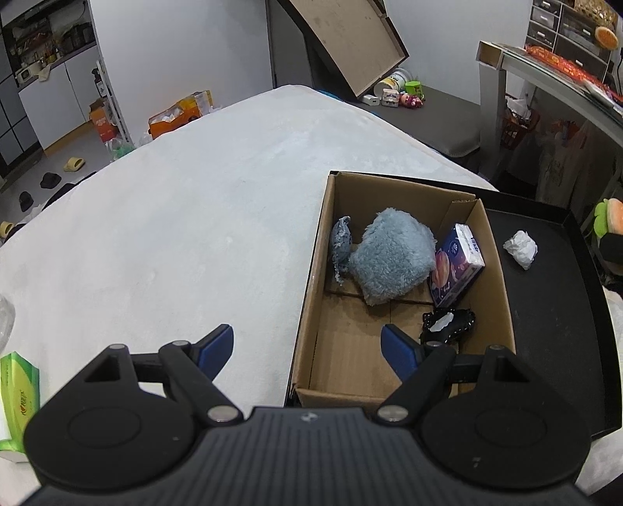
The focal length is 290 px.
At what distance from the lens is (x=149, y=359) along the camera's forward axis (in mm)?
85

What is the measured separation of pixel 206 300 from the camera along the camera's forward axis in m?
0.281

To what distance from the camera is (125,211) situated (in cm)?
37.8

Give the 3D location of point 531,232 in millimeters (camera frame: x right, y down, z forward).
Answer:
(313, -38, 313)

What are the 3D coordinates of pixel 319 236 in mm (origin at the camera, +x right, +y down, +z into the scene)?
(8, -17, 203)

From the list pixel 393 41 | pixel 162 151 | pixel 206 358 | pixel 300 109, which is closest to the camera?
pixel 206 358

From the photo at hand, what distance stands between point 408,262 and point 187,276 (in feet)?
0.751

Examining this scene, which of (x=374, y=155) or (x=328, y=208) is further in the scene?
(x=374, y=155)

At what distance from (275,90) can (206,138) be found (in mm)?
238

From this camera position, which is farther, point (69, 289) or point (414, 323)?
point (69, 289)

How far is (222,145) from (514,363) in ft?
1.669

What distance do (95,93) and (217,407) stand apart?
2.516m

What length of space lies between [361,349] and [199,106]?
1.365 metres

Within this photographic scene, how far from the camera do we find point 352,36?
0.578 m

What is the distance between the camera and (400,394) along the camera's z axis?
0.219 ft

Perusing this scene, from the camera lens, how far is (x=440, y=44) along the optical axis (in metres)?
0.630

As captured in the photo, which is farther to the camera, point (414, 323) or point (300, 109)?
point (300, 109)

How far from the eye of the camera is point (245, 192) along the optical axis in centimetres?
38.2

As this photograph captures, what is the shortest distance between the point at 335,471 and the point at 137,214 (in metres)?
0.431

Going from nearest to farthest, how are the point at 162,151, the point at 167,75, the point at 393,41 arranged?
the point at 162,151
the point at 393,41
the point at 167,75

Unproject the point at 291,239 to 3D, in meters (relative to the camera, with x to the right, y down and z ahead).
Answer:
(-0.018, -0.022, 0.326)

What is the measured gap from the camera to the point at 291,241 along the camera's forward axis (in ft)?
1.066

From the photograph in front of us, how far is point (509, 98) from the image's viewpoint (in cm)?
51.6
